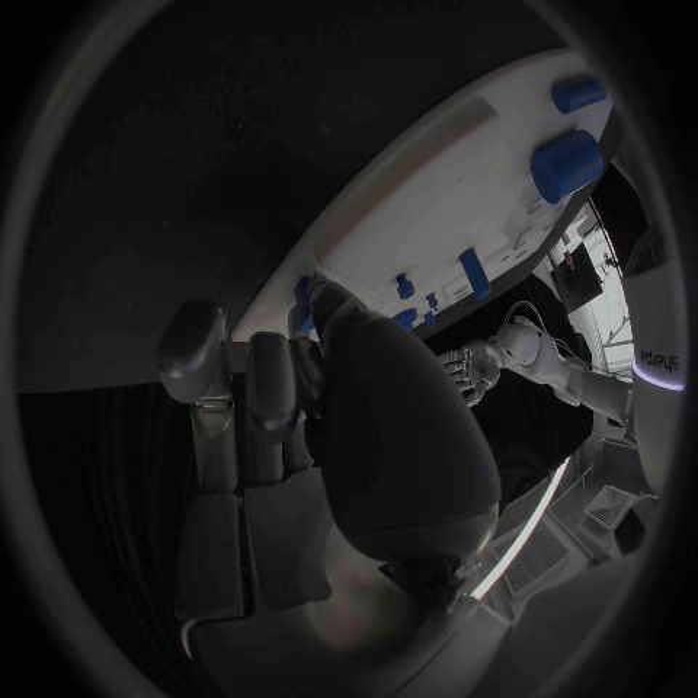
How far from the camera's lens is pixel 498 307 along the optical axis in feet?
3.448

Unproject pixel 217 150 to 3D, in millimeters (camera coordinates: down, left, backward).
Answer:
(-59, 47, -50)

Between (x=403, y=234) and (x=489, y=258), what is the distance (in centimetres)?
20.7

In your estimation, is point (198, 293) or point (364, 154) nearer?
point (364, 154)

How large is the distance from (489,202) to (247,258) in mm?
160

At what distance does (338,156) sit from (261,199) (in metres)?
0.039

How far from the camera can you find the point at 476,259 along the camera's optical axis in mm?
145

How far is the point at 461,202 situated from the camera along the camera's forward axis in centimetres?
9.2

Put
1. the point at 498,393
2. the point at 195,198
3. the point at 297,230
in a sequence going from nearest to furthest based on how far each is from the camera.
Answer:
the point at 195,198, the point at 297,230, the point at 498,393

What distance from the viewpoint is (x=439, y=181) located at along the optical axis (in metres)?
0.075

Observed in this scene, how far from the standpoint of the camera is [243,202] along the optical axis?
74 mm

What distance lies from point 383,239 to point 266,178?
2.58 inches

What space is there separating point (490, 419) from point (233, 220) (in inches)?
54.13

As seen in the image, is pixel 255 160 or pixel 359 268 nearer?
pixel 255 160

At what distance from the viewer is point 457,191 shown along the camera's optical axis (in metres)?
0.083

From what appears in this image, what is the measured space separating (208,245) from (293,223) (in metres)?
0.046

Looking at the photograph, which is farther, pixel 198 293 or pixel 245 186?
pixel 198 293

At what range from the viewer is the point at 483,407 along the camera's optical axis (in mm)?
997

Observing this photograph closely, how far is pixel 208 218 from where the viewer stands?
0.233ft

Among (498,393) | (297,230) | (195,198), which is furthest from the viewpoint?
(498,393)

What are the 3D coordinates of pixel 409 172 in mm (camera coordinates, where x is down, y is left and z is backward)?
(-63, -30, -71)

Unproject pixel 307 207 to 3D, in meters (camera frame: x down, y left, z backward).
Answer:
(-0.058, 0.018, -0.091)

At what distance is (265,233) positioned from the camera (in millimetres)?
94
